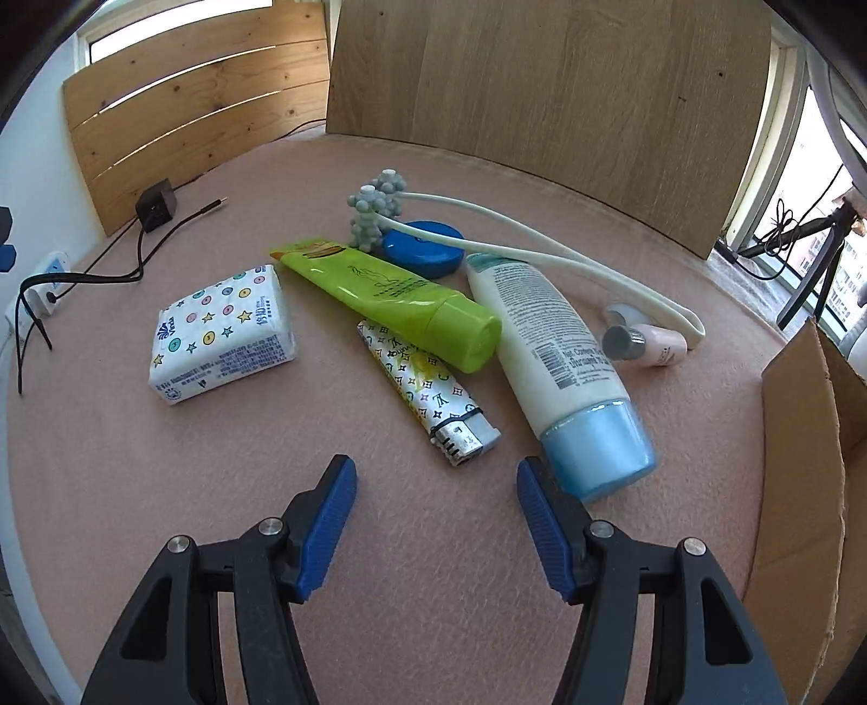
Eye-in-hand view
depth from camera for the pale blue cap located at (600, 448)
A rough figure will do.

~10 cm

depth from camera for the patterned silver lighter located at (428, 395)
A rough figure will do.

~13 cm

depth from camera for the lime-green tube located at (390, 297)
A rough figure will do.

~14 cm

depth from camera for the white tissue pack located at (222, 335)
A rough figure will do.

~13 cm

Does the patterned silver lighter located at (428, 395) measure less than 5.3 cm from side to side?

Yes

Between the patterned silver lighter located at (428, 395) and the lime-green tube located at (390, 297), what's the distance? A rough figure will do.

~4 cm

